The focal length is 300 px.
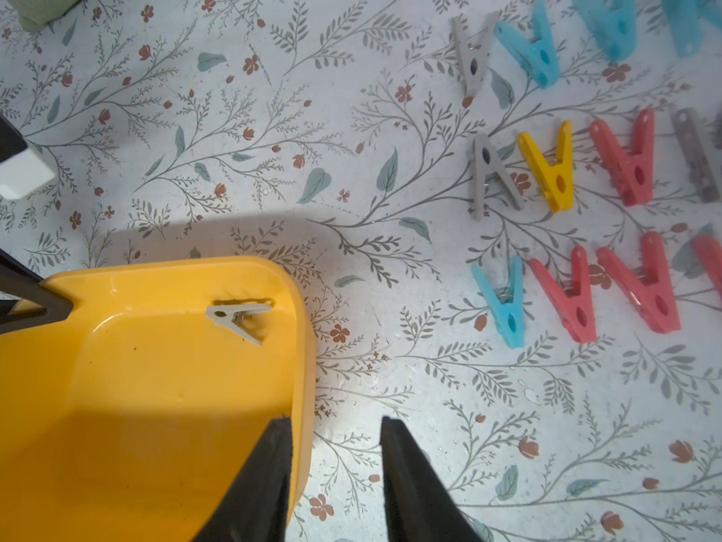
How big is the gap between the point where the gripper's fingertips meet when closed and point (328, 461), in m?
0.165

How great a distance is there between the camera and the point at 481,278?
215 millimetres

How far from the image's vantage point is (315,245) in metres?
0.246

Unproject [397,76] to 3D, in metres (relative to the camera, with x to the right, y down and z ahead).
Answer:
(0.028, -0.145, 0.243)

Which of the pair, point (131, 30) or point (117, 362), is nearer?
point (117, 362)

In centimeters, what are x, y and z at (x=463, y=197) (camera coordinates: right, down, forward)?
(7.4, -5.0, 22.9)

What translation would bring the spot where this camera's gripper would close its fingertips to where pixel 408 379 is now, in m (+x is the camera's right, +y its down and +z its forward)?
(0.042, 0.025, 0.132)

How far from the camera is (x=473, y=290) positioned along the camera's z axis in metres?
0.225

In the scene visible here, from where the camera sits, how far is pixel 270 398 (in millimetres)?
233

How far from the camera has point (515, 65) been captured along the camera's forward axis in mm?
229

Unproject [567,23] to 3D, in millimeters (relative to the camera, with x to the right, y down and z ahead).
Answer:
(145, -163, 225)

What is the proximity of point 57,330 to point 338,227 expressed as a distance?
0.254 meters

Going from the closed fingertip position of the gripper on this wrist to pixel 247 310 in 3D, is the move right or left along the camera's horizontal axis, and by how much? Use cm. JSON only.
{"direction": "left", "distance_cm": 8.4}

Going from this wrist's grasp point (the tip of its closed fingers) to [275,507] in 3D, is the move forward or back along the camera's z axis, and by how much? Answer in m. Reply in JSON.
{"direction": "back", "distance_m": 0.021}

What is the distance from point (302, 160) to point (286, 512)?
0.750ft

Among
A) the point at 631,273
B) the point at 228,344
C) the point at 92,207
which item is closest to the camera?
the point at 631,273

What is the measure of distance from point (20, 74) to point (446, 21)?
477mm

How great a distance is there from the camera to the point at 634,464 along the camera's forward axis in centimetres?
20.4

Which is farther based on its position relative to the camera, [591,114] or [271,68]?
[271,68]

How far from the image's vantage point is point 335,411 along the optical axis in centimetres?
23.6

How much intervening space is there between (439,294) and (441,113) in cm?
12.8

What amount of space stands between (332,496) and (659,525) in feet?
0.667

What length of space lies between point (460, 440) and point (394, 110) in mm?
233

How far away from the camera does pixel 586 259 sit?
0.707 ft

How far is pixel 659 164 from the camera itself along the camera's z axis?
0.693ft

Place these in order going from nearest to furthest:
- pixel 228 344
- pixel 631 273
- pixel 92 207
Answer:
pixel 631 273
pixel 228 344
pixel 92 207
